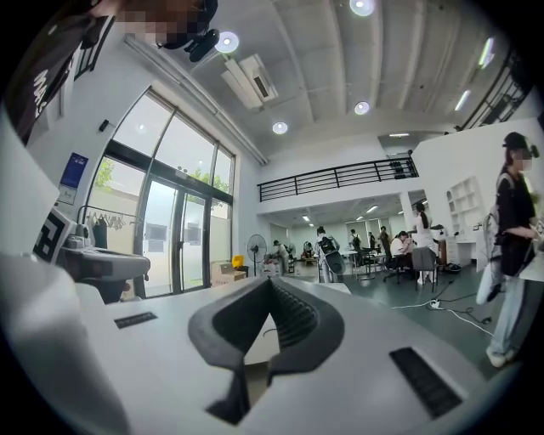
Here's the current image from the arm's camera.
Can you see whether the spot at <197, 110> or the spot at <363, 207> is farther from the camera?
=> The spot at <363, 207>
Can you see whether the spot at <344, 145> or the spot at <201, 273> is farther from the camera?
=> The spot at <344, 145>
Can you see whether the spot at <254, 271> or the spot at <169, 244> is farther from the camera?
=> The spot at <254, 271>
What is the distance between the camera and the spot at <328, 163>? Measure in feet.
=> 14.6 ft
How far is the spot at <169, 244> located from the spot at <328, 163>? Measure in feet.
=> 17.9 ft
